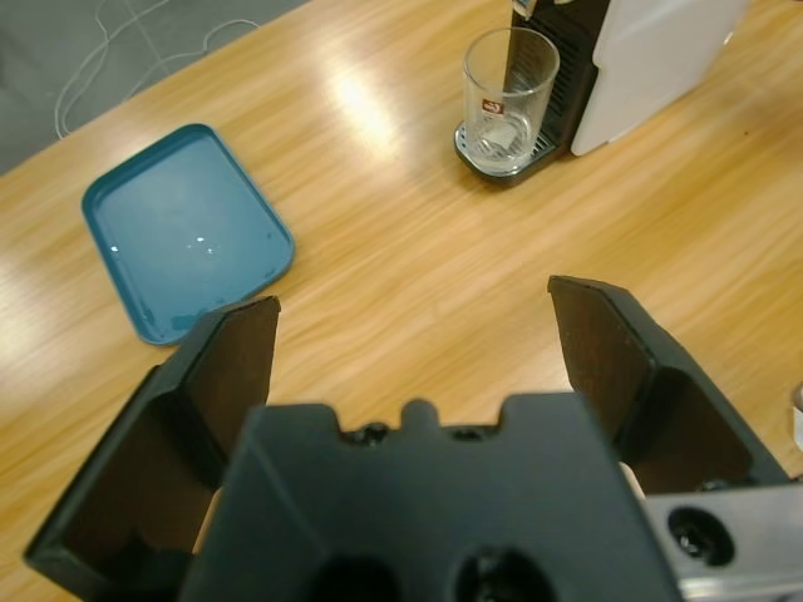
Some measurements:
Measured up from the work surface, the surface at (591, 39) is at 12 centimeters.
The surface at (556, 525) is 27 centimeters above the work surface.
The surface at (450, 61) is 0 centimeters above the work surface.
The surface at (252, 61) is 0 centimeters above the work surface.
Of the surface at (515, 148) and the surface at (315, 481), the surface at (315, 481) is higher.
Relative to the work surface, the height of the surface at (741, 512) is 26 centimeters.
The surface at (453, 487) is 27 centimeters above the work surface.
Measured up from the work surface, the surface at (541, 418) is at 26 centimeters.
